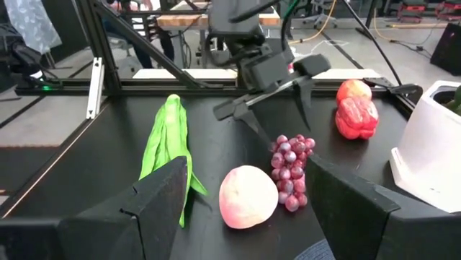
Euclidean distance, fingertips → the bumpy green vegetable at 167,141?
A: 19.1 centimeters
B: 30.5 centimeters
C: 77.9 centimeters
D: 48.8 centimeters

B

